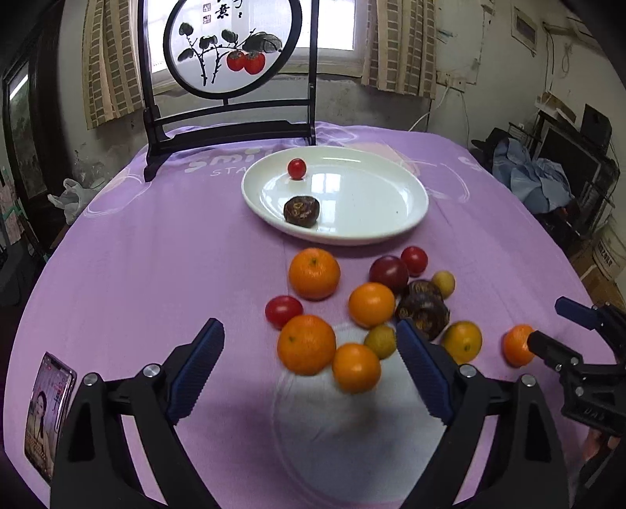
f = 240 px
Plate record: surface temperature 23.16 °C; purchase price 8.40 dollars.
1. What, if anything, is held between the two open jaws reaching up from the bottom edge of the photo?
Nothing is held between them; the jaws are open and empty.
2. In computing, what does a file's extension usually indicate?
It usually indicates the file's type or format.
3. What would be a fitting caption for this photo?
A robot gripper reaches toward assorted small fruits on a purple-covered table with a white plate.
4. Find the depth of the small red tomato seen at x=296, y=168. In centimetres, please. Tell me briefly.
Close to 34.4cm.
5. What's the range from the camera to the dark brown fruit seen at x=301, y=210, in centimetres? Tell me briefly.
Roughly 26.6cm.
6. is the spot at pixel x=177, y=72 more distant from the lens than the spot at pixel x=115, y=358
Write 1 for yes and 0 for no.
1
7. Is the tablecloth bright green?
No, it's purple.
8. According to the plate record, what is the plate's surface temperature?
23.16 °C
